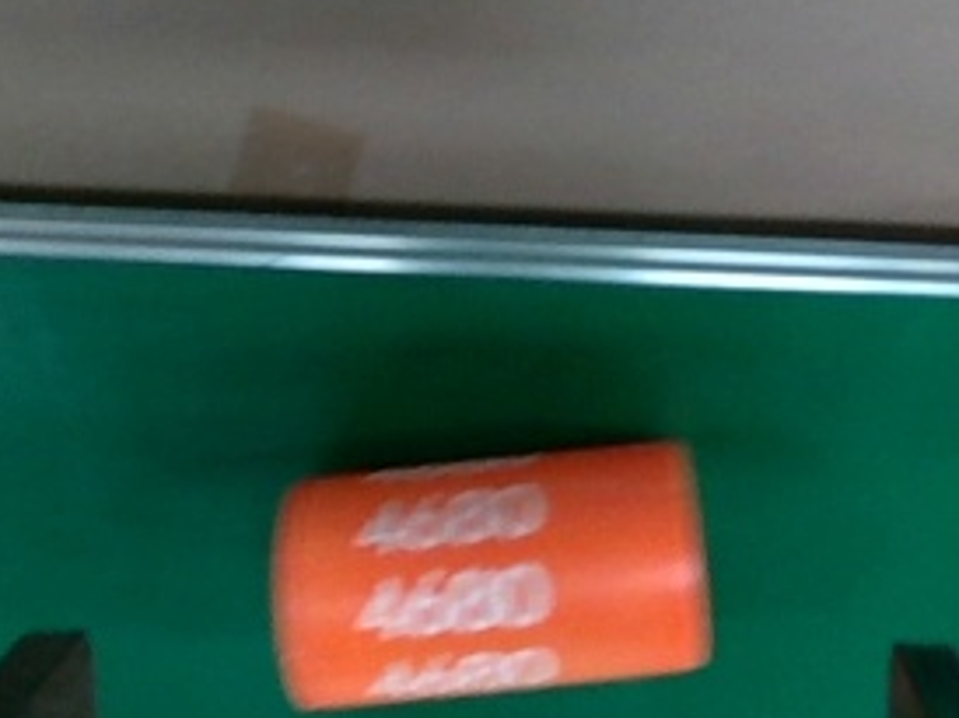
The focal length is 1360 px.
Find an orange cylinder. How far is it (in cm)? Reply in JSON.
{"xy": [491, 569], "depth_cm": 25.4}
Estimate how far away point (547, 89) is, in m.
0.339
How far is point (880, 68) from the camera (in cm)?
34.1
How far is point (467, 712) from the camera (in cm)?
31.0
